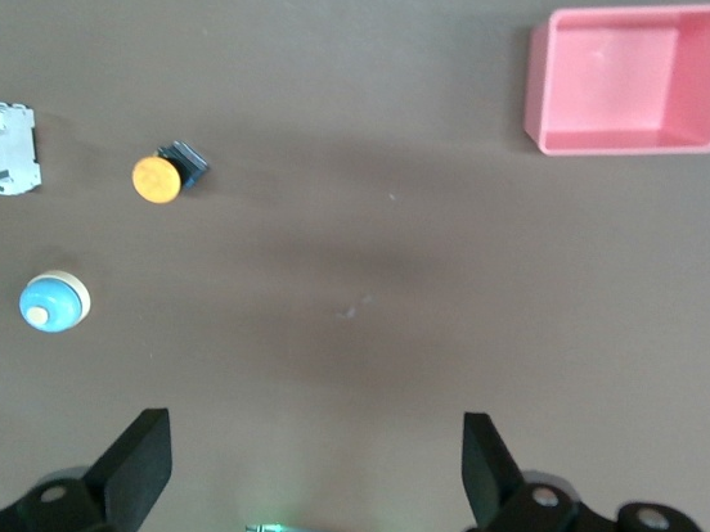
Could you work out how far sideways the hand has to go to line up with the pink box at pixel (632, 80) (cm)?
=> Right 26.7 centimetres
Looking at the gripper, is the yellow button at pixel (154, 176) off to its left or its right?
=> Left
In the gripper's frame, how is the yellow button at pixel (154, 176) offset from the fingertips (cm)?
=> Left 15.3 centimetres, up 8.6 centimetres, forward 26.3 centimetres
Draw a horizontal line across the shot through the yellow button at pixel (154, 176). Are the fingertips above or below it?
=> Below
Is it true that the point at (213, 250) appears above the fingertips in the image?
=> Yes
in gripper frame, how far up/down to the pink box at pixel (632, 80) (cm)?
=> Up 17.4 centimetres
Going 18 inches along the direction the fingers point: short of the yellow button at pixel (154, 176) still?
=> No
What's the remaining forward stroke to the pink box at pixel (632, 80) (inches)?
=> 12.0 inches
